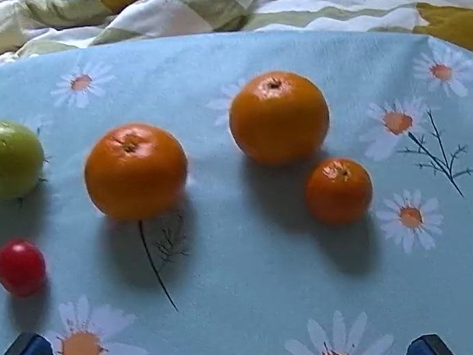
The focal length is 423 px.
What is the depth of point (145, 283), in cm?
23.1
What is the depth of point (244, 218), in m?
0.244
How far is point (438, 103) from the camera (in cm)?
27.0
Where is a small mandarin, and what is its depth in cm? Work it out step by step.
Pixel: (338, 191)
Edges: (304, 191), (372, 191)
Apparent size = 372 - 304 = 68 px
True size ≈ 3.7 cm
Distance from the camera = focal length · true size / apparent size = 423 · 3.7 / 68 = 23.0 cm
